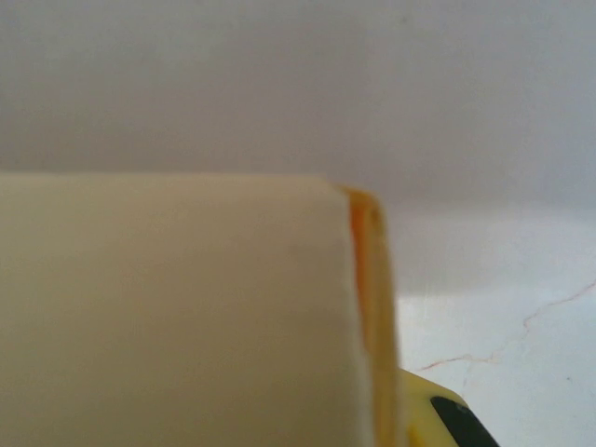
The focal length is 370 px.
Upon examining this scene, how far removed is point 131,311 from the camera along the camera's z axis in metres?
0.094

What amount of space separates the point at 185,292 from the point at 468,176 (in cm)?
7.7

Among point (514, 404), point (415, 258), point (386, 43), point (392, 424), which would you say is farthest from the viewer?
point (514, 404)

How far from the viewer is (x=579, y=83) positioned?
82mm

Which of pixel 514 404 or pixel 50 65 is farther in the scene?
pixel 514 404

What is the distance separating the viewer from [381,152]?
88 mm

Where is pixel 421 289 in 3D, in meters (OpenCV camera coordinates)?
(0.035, 0.019, 0.103)

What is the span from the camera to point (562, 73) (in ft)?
0.266

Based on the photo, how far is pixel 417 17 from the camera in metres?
0.077

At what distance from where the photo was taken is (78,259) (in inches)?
3.76

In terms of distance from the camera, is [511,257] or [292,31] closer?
[292,31]

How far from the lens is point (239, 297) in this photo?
94mm

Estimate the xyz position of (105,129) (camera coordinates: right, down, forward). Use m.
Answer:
(-0.045, -0.022, 0.085)

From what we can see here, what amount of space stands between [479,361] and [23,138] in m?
0.141

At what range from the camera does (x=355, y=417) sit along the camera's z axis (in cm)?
5.9

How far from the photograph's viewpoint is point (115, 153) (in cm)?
8.8

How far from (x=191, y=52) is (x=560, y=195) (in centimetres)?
9.6

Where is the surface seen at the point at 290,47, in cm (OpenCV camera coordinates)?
(-0.1, -3.8, 7.9)

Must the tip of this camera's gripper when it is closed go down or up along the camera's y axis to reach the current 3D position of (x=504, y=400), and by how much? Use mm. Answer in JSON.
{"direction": "down", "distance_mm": 26}

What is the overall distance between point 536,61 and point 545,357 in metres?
0.088

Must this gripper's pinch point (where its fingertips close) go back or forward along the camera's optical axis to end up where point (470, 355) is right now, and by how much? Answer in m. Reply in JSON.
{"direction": "forward", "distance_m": 0.019}

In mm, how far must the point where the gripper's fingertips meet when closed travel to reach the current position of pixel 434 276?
42

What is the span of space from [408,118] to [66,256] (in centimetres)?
9.3

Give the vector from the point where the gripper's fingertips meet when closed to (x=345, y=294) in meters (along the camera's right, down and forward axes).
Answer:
(0.012, -0.015, 0.002)

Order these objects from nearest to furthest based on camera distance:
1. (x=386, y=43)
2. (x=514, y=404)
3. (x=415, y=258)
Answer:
(x=386, y=43), (x=415, y=258), (x=514, y=404)
